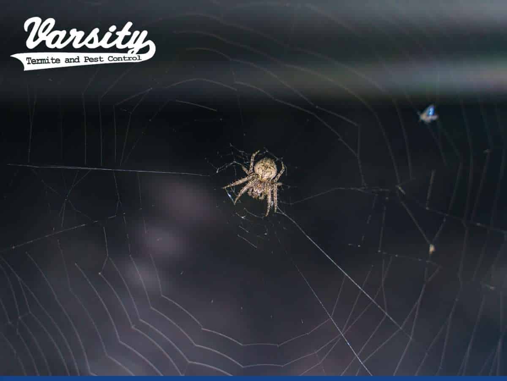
### Compute the depth of the spider at column 260, row 181 in camera coordinates.
Around 15.1 cm

### How far back from the lens is the point at column 268, row 126?
Around 13.4 cm

### How far does the spider at column 260, row 181 sit from the point at column 447, row 186?
Around 5.6 cm

### Depth estimate for the point at column 477, row 321, please.
Around 14.1 cm

### How far apart, point to point, are the point at column 268, row 126 and the point at column 477, row 321?
Around 8.6 cm

### Estimate depth: the point at column 447, row 186.
Around 13.0 cm

